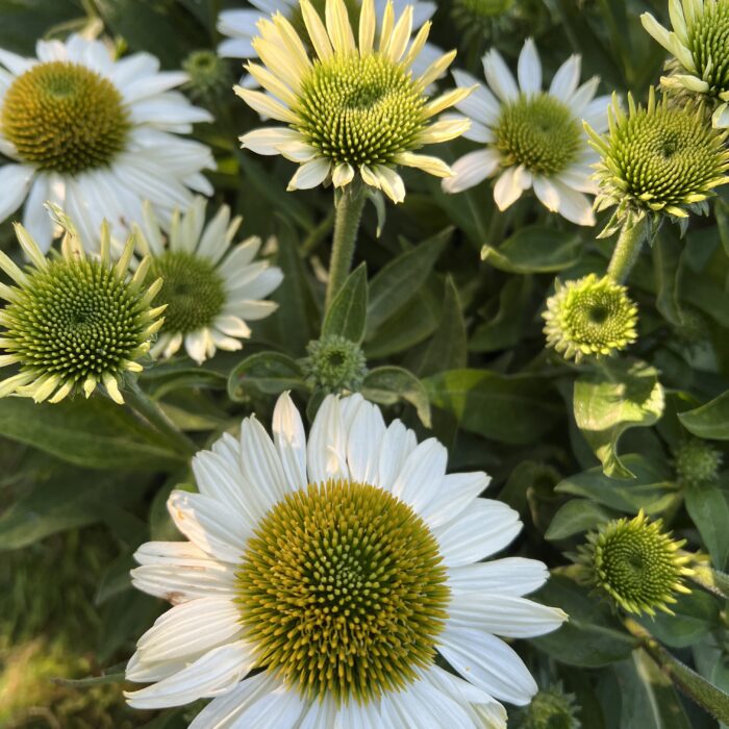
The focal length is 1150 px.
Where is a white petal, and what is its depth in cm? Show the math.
Location: (198, 679)
Endpoints: (132, 706), (252, 655)
Apparent span = sqrt((252 - 132)^2 + (706 - 655)^2) = 130 px
Actual span ≈ 2.7 cm
Distance = focal length * actual span / apparent span = 1150 * 2.7 / 130 = 23.9 cm
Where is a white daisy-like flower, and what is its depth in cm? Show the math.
Location: (532, 134)
Endpoints: (497, 51), (578, 224)
Apparent span = sqrt((578 - 497)^2 + (224 - 51)^2) = 191 px
Actual span ≈ 4.9 cm
Distance = focal length * actual span / apparent span = 1150 * 4.9 / 191 = 29.5 cm
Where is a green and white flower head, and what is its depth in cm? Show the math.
Location: (335, 584)
Endpoints: (132, 572), (563, 616)
Apparent span = sqrt((563 - 132)^2 + (616 - 572)^2) = 433 px
Actual span ≈ 9.3 cm
Distance = focal length * actual span / apparent span = 1150 * 9.3 / 433 = 24.7 cm
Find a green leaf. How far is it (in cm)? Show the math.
Location: (496, 403)
Endpoints: (425, 385), (557, 418)
Apparent span = sqrt((557 - 425)^2 + (418 - 385)^2) = 136 px
Actual span ≈ 3.6 cm
Distance = focal length * actual span / apparent span = 1150 * 3.6 / 136 = 30.4 cm
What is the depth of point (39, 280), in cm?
24.8
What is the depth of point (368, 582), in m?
0.241
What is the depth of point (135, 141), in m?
0.310
